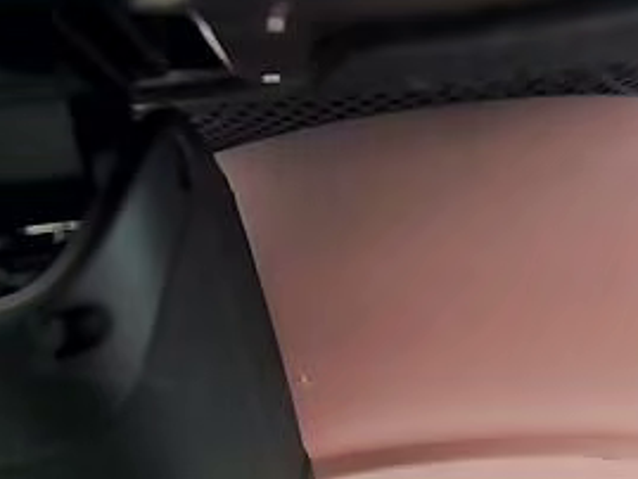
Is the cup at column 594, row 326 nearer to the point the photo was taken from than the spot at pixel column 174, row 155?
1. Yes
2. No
2
